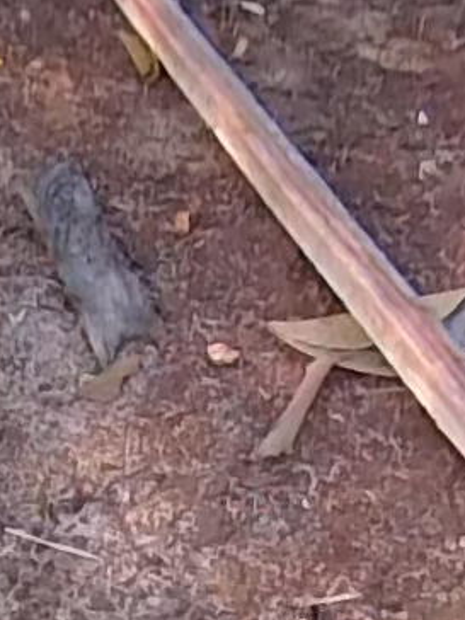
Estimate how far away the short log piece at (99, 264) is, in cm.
77.5
